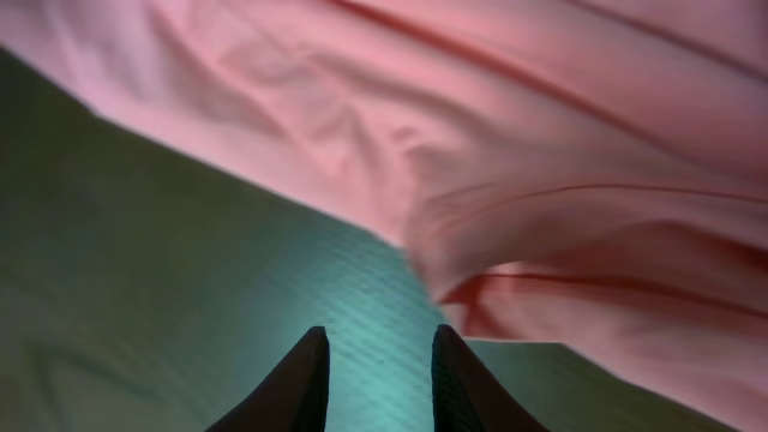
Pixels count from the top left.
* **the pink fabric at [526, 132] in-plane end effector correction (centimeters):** 4.9 to the right, then 4.2 up
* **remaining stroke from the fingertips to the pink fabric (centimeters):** 6.0
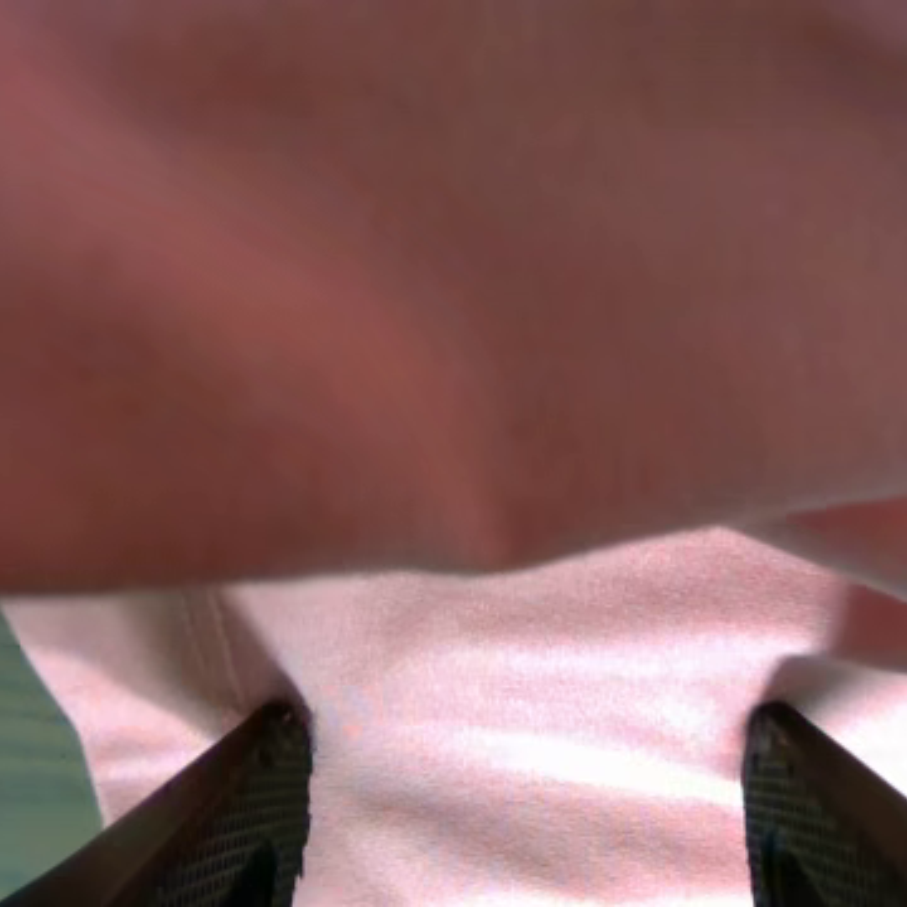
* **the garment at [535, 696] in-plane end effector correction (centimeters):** 0.4 to the right, then 0.5 up
